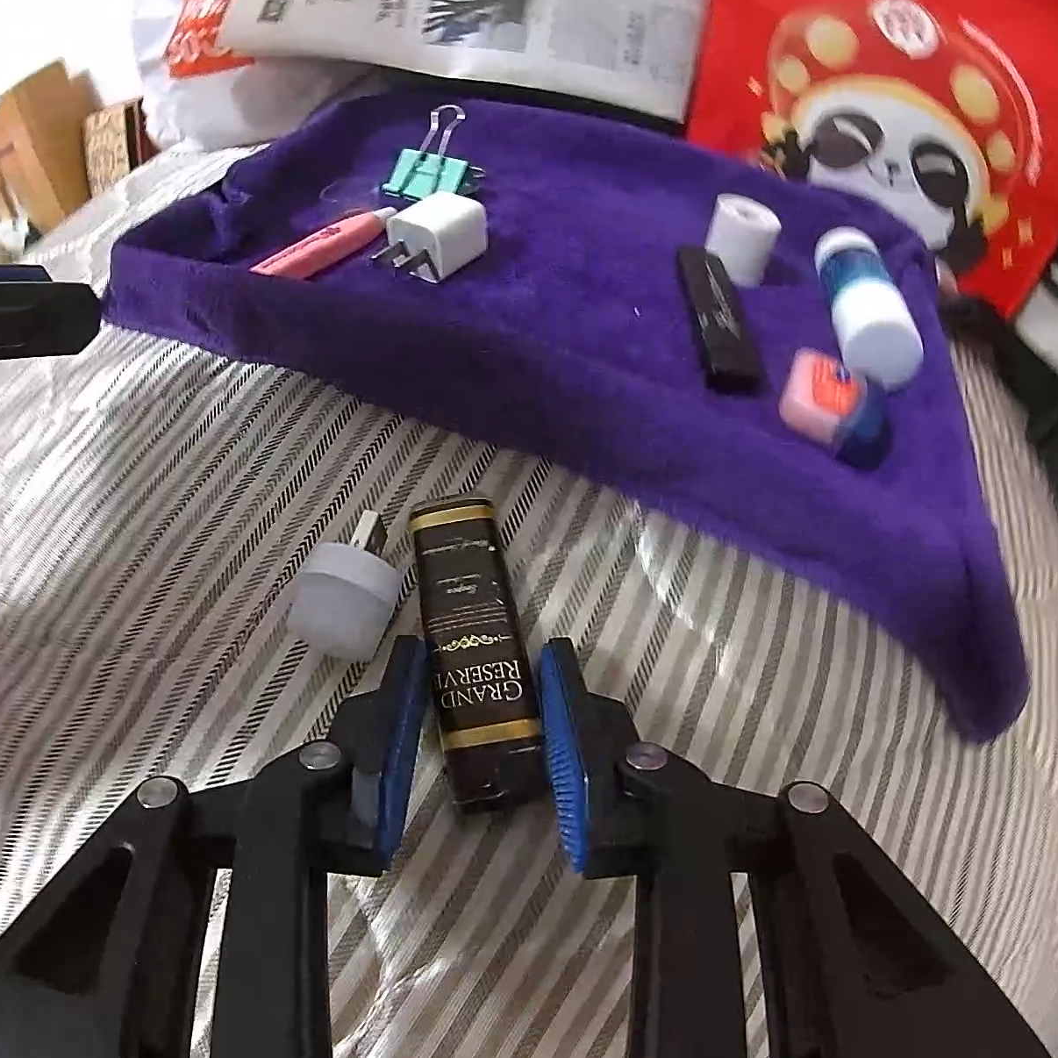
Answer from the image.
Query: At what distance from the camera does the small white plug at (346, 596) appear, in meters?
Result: 0.114 m
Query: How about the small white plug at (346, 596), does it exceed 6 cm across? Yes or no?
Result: no
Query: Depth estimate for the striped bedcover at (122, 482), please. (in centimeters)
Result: 15.5 cm
